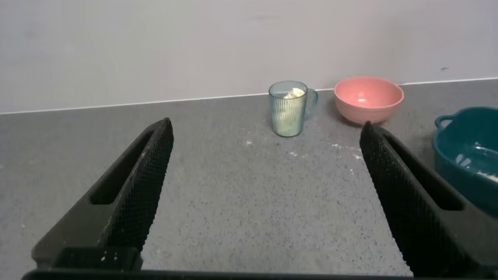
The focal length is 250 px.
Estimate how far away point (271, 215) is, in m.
0.431
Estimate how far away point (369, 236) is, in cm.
38.2
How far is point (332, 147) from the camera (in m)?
0.544
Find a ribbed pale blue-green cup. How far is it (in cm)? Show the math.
Location: (288, 109)
Opposite edges: (293, 81), (293, 136)
Size in the image = 136 - 81 = 55 px
True size ≈ 12.6 cm
Distance = focal length × true size / size in the image = 250 × 12.6 / 55 = 57.3 cm
